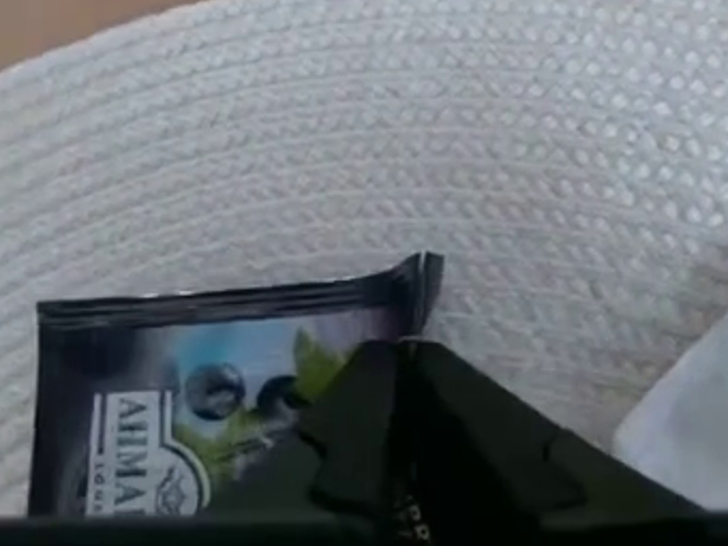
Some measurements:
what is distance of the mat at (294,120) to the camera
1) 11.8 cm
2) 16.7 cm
1) 11.8 cm
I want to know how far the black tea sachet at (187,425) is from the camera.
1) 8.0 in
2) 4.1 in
2) 4.1 in
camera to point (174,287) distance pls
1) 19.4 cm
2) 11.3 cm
2) 11.3 cm
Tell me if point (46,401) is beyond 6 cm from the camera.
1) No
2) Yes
2) Yes
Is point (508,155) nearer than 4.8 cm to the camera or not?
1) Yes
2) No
2) No
